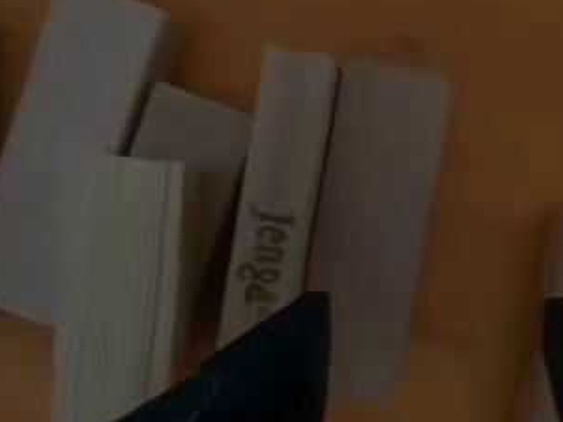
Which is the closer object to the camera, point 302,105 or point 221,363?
point 221,363

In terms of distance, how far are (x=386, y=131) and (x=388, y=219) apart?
0.019 meters

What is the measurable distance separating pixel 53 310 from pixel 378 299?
0.237 ft

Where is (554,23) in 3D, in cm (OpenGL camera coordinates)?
(6.7, 4.6, -14.0)

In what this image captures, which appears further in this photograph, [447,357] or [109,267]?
[447,357]

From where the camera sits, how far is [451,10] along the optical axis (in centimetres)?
14.4

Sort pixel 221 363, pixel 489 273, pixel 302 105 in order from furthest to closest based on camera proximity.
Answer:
1. pixel 489 273
2. pixel 302 105
3. pixel 221 363

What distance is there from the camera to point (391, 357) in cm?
13.6

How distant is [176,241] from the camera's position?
12.8cm

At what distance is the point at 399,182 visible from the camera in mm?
132

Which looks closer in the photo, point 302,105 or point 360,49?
point 302,105

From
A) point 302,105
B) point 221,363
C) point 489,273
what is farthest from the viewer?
point 489,273

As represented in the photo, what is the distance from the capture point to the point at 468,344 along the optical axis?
0.487 feet

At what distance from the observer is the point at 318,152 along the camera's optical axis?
127mm

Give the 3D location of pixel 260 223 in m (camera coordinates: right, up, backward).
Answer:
(-0.004, -0.003, -0.129)

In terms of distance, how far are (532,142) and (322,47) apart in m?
0.057

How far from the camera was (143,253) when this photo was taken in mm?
128

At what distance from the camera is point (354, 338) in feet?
0.441

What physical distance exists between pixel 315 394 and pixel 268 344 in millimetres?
14

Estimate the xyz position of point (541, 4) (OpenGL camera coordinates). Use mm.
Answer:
(63, 51, -140)

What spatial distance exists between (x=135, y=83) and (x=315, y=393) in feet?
0.267

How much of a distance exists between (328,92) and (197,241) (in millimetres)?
43

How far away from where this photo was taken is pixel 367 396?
13.7 centimetres
